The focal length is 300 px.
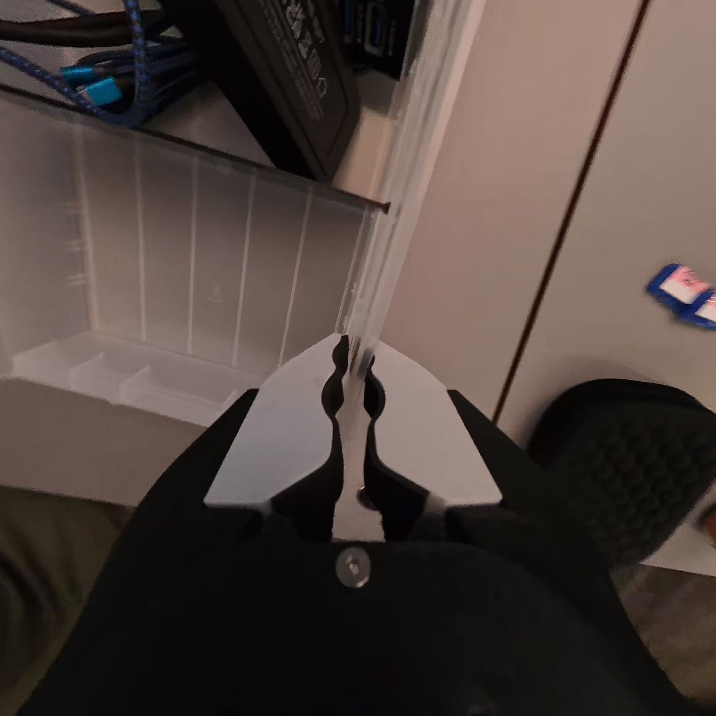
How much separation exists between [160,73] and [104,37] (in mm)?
23

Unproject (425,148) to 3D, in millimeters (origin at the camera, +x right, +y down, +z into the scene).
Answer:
(21, -65, 93)

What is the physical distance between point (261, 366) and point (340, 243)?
0.359 feet

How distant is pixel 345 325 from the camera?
0.686 feet

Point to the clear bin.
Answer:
[217, 263]

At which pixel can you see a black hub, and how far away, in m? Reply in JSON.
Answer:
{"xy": [302, 77], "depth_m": 0.112}

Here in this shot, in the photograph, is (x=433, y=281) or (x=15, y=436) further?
(x=15, y=436)

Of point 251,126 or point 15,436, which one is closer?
point 251,126

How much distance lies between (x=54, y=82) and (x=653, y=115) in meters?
0.31

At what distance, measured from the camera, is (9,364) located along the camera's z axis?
190 mm

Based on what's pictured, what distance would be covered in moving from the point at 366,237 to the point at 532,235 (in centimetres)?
11.1

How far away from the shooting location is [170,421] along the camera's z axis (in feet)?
0.86

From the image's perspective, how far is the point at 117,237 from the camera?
0.20 metres

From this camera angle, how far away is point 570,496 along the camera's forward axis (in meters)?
0.25

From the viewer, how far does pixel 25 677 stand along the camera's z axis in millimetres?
364

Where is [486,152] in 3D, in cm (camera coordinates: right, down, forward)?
(7.8, -12.4, 18.2)

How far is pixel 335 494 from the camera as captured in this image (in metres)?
0.08

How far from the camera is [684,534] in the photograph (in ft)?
0.98

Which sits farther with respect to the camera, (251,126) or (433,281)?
(433,281)
